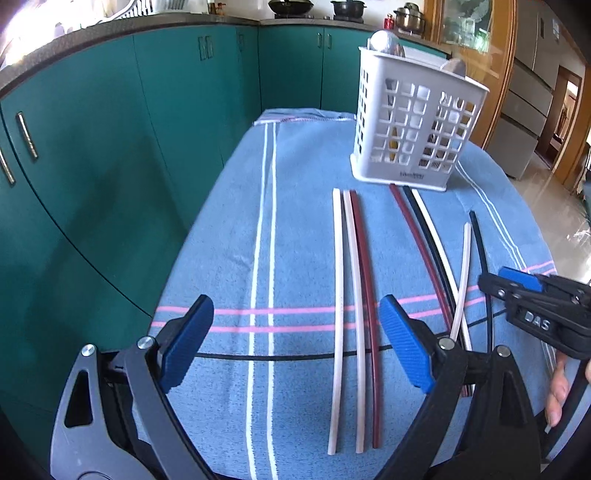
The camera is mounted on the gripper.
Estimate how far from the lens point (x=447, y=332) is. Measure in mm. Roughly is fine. 144 millimeters
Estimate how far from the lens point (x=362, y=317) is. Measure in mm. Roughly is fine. 155 millimeters
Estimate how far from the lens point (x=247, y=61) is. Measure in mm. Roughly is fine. 992 millimeters
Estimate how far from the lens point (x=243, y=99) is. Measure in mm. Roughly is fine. 1095 millimeters
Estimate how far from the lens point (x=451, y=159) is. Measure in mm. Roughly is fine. 221 millimeters
